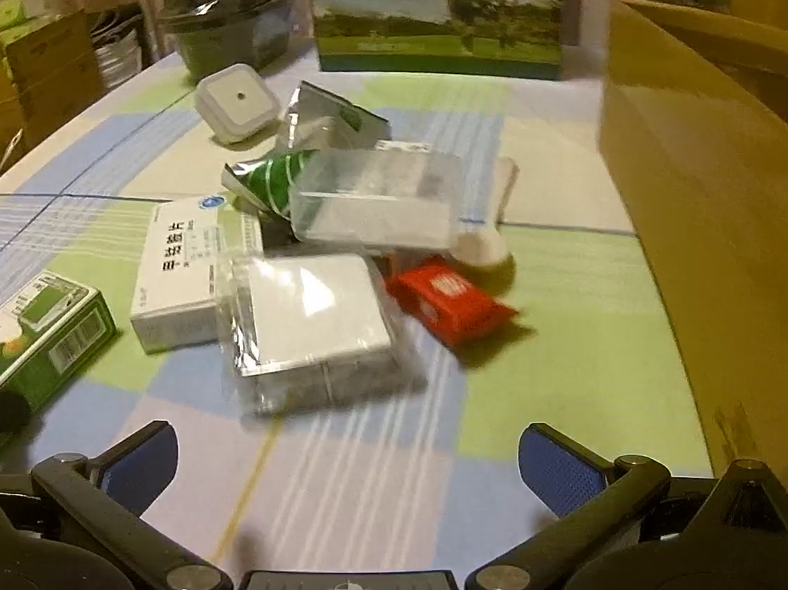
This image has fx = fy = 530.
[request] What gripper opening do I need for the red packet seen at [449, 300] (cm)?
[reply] 3.1 centimeters.
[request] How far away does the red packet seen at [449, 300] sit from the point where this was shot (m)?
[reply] 0.235 meters.
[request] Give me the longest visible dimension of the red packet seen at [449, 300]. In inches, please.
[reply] 2.1 inches.
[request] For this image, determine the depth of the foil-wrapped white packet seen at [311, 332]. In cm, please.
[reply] 21.4 centimeters.
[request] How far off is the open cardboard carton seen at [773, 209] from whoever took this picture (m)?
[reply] 0.133 meters.
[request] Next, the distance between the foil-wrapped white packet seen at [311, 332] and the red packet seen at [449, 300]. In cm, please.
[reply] 6.5 centimeters.
